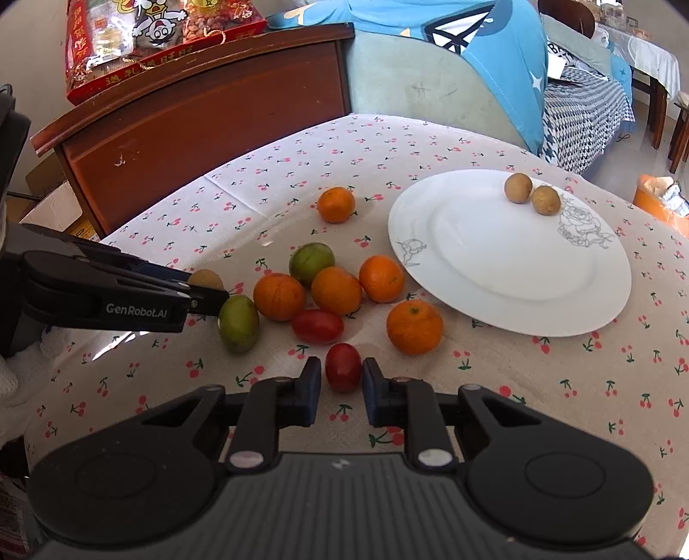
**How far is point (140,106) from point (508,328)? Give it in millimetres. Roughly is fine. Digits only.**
436

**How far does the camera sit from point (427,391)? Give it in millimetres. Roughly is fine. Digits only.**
88

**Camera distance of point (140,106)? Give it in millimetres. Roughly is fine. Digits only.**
289

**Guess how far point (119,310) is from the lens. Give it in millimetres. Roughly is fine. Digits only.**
109

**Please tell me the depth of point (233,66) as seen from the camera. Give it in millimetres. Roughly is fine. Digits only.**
336

